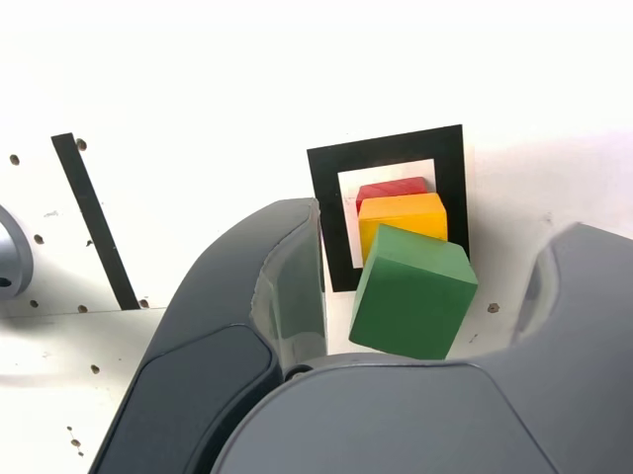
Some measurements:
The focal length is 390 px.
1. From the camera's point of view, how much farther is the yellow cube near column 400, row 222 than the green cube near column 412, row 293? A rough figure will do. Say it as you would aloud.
one inch
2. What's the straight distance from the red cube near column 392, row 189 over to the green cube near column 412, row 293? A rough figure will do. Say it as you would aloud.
four inches
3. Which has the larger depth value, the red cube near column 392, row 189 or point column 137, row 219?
point column 137, row 219
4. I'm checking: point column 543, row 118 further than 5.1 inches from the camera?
yep
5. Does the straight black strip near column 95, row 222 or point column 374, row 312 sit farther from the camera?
the straight black strip near column 95, row 222
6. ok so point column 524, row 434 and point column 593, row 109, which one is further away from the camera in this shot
point column 593, row 109
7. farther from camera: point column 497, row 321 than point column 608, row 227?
yep
